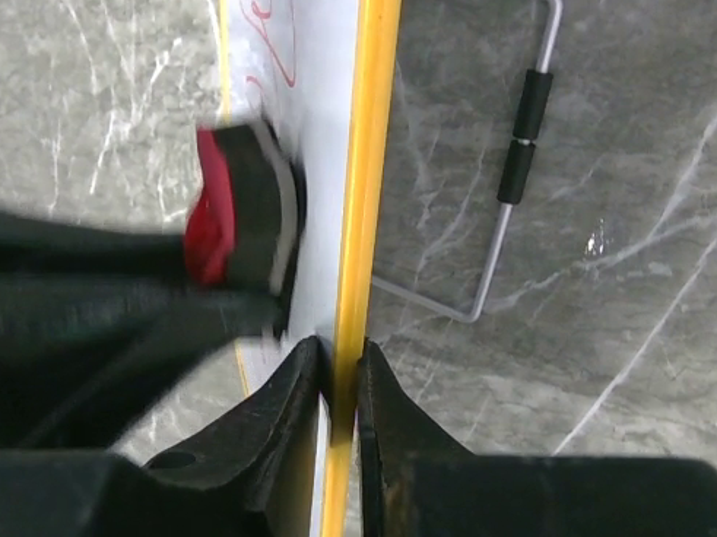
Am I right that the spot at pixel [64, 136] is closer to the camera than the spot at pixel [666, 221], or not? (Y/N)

N.

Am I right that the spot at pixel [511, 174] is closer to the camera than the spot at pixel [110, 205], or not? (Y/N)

Y.

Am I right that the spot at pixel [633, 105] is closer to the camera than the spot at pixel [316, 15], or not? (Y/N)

N.

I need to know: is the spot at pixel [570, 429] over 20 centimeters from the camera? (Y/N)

Y.

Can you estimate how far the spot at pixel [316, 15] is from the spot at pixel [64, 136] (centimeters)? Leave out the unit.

37.6

